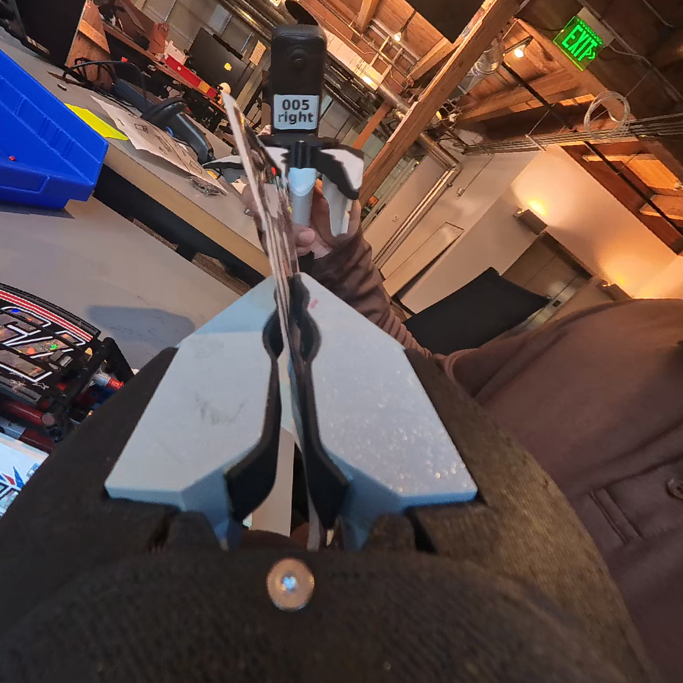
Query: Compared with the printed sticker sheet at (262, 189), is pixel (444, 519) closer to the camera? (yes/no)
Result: yes
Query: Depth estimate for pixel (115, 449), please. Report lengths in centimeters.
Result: About 6.8 cm.
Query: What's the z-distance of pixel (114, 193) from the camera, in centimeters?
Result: It's 53.8 cm away.
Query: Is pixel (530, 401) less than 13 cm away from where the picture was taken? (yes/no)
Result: no
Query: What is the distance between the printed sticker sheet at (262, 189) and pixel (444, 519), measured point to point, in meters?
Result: 0.088 m or so.
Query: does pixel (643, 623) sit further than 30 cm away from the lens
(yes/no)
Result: no
